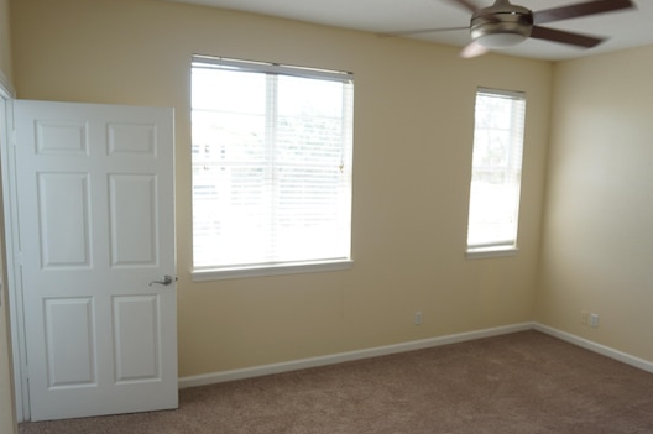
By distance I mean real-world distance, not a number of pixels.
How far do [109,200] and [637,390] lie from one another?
165 inches

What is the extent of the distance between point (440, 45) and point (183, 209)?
2696 mm

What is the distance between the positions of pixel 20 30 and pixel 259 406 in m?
2.90

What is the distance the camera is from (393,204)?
178 inches

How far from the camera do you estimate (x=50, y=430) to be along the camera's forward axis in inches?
124

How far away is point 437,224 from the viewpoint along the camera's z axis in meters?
4.77

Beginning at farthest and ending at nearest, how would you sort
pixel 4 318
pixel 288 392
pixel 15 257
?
pixel 288 392 → pixel 15 257 → pixel 4 318

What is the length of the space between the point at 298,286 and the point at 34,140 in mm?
2147

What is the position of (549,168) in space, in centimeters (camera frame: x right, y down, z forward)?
(233, -50, 526)

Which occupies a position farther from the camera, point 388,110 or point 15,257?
point 388,110

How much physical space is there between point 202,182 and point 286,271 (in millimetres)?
974

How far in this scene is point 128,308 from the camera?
3360 mm

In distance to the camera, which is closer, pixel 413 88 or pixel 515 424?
pixel 515 424

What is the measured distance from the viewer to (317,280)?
168 inches

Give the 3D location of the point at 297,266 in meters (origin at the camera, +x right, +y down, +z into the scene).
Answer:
(-0.24, 0.41, 4.15)

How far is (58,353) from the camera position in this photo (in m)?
3.26

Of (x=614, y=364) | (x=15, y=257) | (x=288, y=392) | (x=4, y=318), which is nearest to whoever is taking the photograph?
(x=4, y=318)

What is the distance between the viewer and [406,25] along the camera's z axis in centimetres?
399

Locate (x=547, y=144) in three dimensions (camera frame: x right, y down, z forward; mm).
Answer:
(2301, -759, 5266)

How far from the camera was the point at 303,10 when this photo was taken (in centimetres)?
369

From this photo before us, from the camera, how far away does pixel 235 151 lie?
389 centimetres

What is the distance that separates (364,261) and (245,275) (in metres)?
1.08

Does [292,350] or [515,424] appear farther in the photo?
[292,350]
